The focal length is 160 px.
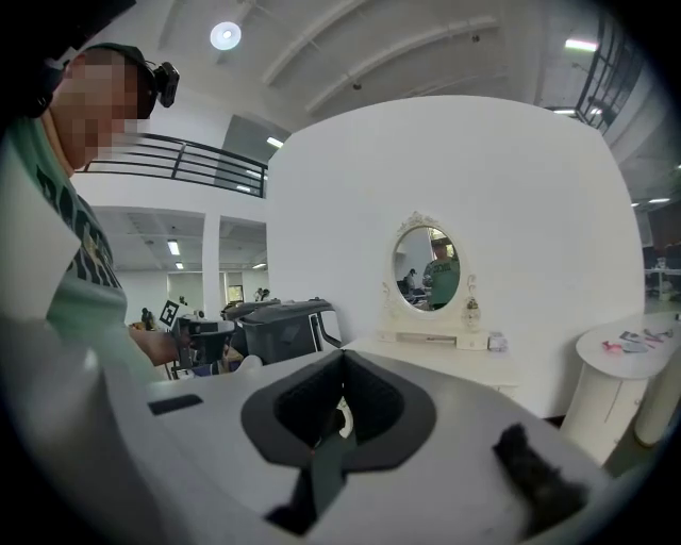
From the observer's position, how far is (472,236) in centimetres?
79.7

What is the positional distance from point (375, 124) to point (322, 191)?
0.859 m

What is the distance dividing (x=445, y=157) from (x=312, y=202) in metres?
1.384

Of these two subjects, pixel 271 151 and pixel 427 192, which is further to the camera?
pixel 271 151

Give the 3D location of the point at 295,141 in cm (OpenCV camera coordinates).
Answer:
(-77.1, -207.3, 207.5)

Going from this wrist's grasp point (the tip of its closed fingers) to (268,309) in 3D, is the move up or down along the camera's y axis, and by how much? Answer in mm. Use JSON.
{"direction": "down", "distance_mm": 210}

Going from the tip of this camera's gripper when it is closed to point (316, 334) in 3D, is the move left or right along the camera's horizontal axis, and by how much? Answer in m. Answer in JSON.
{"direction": "left", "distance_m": 0.187}

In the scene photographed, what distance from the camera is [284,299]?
218.1cm

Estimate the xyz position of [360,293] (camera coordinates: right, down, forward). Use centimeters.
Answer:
(13.5, 17.5, 134.4)

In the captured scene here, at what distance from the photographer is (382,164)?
1167 mm

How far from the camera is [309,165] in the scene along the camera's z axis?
1.804 metres

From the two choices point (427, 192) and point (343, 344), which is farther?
point (343, 344)

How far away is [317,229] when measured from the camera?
5.533ft

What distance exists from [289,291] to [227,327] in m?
1.845

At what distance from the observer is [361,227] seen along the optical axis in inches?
51.90

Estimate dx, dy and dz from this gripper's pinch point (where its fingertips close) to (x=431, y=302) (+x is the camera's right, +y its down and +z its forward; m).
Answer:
(0.591, 0.151, 0.889)

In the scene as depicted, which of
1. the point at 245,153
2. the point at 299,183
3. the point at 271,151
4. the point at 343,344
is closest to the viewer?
the point at 343,344

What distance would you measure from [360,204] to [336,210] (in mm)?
277

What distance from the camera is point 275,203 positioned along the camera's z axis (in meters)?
2.370

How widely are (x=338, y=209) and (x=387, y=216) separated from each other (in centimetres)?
52.8

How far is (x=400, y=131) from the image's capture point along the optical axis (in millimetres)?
1046

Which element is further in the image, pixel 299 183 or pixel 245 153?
pixel 245 153

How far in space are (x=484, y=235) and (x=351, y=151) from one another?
1374 mm

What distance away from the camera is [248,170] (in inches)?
97.30

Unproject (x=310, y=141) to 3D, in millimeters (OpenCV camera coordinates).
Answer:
(-463, -1789, 1818)

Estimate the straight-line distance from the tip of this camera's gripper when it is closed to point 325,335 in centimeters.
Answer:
111.8

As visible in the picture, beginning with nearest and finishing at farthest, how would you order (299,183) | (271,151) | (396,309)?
1. (396,309)
2. (299,183)
3. (271,151)
